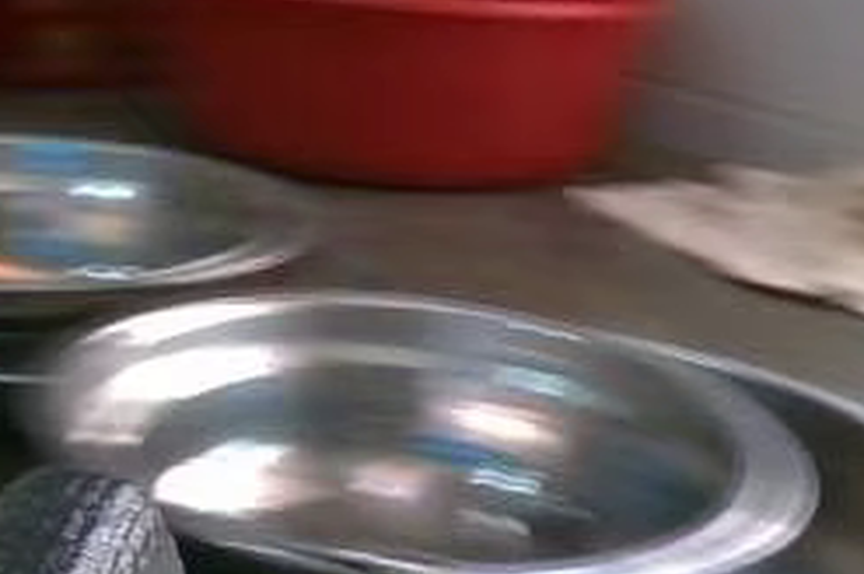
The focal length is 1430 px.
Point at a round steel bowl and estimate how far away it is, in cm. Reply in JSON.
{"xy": [407, 456], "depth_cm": 31.9}
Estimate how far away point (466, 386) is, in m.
0.333
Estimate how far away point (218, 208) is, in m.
0.420
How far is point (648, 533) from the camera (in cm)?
30.0
